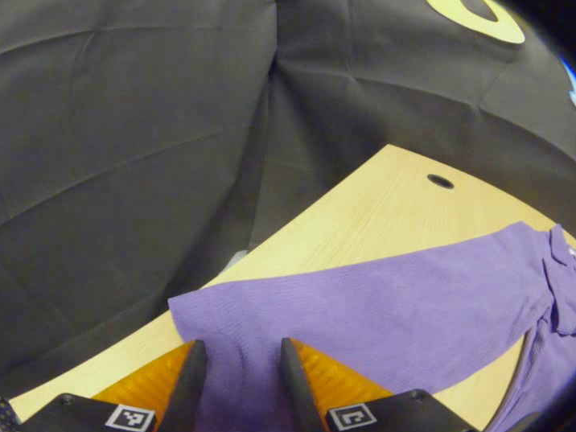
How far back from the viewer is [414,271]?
0.22 meters

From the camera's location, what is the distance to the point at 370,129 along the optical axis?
730 millimetres

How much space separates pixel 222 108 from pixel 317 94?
325mm

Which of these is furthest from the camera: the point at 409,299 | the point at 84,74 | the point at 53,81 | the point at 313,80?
the point at 313,80

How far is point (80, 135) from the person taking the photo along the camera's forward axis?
38.3 cm

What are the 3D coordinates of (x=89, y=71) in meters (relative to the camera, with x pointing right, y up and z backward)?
(-0.389, 0.364, -0.334)

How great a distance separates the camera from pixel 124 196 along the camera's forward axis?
0.53m

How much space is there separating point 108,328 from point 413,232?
842 mm

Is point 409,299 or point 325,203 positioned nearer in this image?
point 409,299

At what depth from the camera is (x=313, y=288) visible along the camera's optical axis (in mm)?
187

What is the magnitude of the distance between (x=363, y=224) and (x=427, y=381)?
0.662 feet

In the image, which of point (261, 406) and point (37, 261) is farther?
point (37, 261)

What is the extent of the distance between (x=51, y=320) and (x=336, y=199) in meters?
0.74

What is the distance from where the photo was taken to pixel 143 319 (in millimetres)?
706

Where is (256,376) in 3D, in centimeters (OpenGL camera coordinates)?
(-1.3, -9.8, -11.3)

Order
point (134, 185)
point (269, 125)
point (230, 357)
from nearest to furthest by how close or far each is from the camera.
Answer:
point (230, 357) → point (134, 185) → point (269, 125)

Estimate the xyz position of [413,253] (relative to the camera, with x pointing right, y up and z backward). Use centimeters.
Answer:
(12.8, -4.0, -23.7)

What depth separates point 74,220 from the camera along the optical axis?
43.1 centimetres

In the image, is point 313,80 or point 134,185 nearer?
point 134,185

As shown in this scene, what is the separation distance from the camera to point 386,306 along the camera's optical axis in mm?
177

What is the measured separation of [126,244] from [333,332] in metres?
0.62

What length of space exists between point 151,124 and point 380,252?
58.5 cm

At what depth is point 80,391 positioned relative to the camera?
80mm
